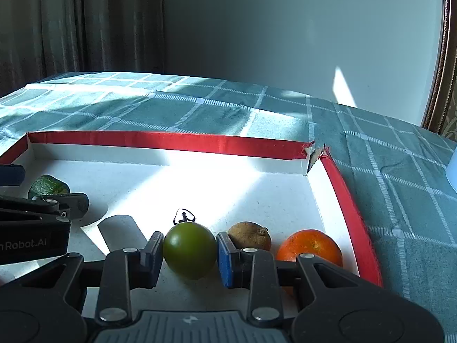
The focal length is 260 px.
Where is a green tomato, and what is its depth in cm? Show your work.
Location: (190, 250)
Opposite edges: (178, 274), (201, 225)
Size in the image = √((201 − 178)² + (274 − 225)²) = 54 px
True size ≈ 2.9 cm
Distance from the camera = focal length × true size ÷ size in the image = 260 × 2.9 ÷ 54 = 14.0 cm
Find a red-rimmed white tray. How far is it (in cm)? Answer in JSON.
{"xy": [179, 140], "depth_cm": 25.1}
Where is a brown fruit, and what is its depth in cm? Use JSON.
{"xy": [250, 235], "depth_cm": 16.0}
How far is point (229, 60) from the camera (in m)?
1.08
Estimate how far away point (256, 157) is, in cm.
24.8
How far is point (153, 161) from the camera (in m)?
0.26
